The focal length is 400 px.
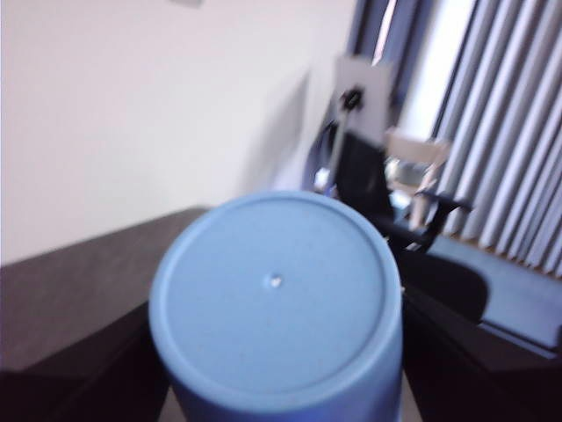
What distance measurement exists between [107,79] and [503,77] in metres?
3.046

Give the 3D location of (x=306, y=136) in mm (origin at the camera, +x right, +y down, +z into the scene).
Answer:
(66, -268, 1422)

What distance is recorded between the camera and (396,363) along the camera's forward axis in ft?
0.287

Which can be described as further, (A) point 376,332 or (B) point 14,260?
(B) point 14,260

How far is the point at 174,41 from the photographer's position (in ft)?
2.604

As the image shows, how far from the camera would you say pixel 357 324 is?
0.275ft

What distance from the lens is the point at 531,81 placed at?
288.3cm

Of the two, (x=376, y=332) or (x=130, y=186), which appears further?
(x=130, y=186)

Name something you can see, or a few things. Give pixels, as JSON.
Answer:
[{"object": "chair", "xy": [413, 162]}]

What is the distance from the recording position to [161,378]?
0.107 meters

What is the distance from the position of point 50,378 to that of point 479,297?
170.3cm

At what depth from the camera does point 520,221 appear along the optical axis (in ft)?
10.437

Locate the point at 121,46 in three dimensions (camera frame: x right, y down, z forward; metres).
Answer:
(-0.291, -0.291, 0.704)

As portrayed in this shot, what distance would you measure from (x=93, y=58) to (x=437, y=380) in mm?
740

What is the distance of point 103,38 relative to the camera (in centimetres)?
67.3

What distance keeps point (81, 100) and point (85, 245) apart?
0.269m

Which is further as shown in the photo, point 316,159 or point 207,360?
point 316,159

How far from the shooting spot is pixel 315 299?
0.088 meters
